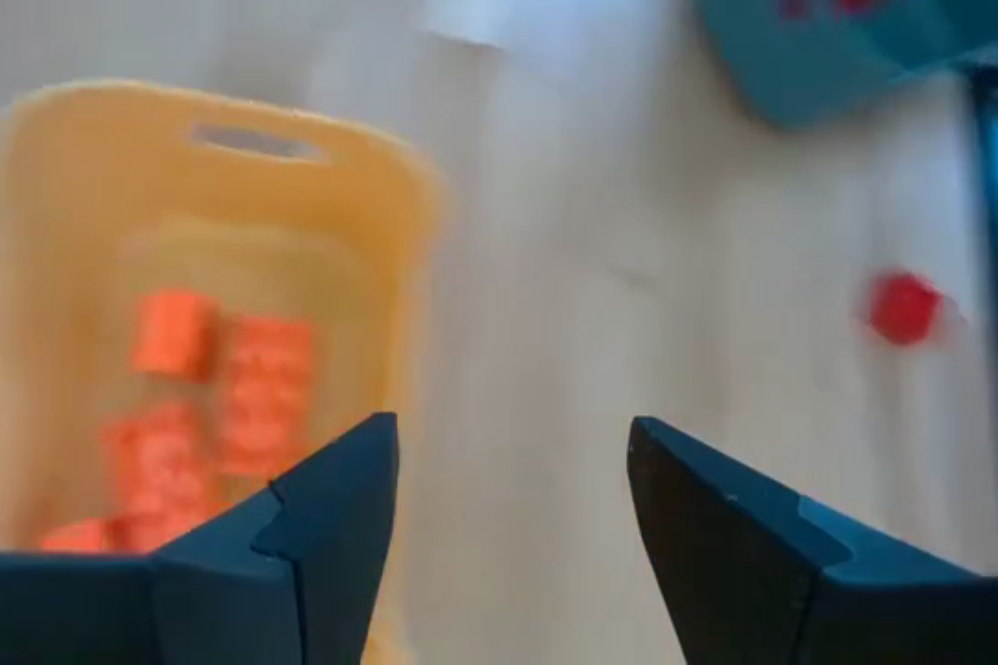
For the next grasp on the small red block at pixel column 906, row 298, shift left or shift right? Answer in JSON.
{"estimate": "right"}
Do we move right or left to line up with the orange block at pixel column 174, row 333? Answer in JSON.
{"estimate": "left"}
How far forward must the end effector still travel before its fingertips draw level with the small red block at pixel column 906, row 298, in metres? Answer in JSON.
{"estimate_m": 0.238}
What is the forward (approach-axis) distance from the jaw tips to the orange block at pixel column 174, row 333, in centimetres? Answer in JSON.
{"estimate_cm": 12.1}
